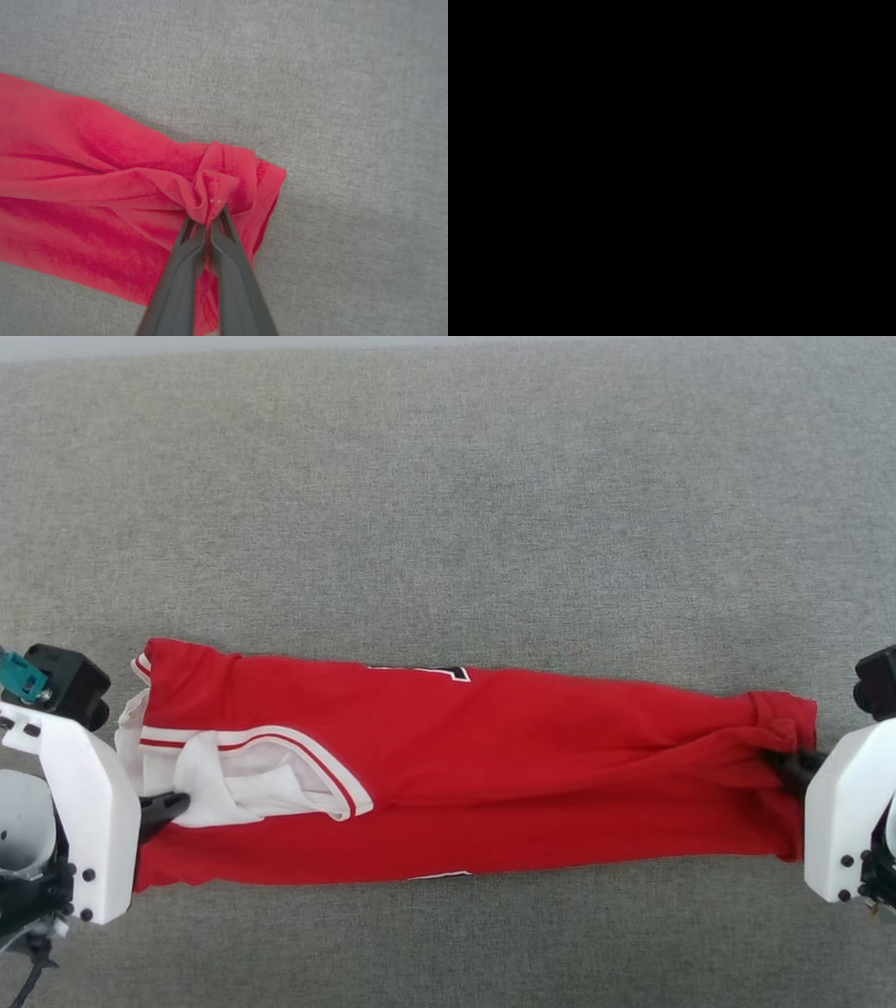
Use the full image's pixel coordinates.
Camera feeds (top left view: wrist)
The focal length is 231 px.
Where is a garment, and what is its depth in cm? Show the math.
Location: (43, 159)
Edge pixels: (45, 273), (98, 102)
Size in the image = √((98 − 45)² + (273 − 102)²) = 179 px
Real size ≈ 10.9 cm
Distance = focal length × real size ÷ size in the image = 231 × 10.9 ÷ 179 = 14.1 cm
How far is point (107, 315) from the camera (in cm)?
15.1
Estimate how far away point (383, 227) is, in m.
0.129
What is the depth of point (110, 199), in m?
0.126
